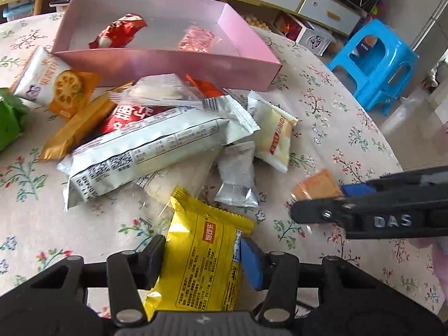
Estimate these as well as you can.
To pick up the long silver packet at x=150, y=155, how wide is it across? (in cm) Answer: Roughly 3 centimetres.
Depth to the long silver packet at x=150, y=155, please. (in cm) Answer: Roughly 15 centimetres.
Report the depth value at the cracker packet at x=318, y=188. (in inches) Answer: Roughly 7 inches.
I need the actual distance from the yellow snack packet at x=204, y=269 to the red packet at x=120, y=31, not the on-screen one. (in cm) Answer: Roughly 26 centimetres.
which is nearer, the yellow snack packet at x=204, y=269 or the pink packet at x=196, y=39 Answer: The yellow snack packet.
